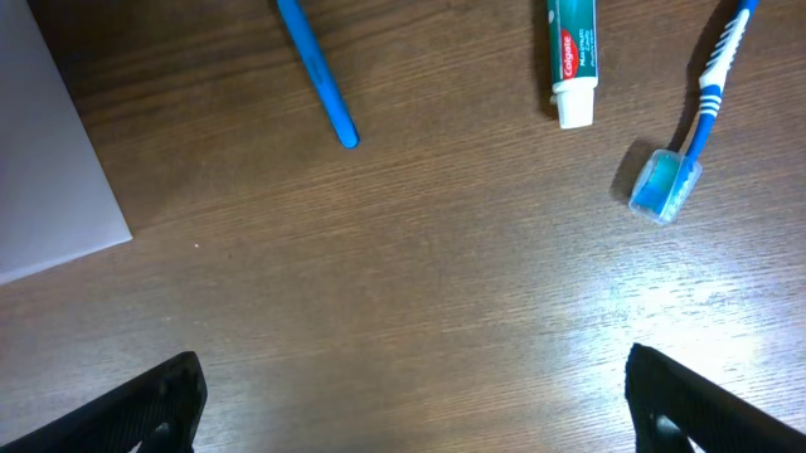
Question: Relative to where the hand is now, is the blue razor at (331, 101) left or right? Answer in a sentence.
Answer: To center on the blue razor at (331, 101), the arm must translate left.

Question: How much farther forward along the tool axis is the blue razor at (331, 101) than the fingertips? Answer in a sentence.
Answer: Depth-wise, along the approach, the blue razor at (331, 101) lies in front of the fingers by 6.5 inches.

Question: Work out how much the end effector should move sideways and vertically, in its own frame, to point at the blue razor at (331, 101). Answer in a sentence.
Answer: In the gripper's own frame, pointing the fingers straight at the blue razor at (331, 101) calls for a shift of 1.5 inches left and 1.6 inches up.

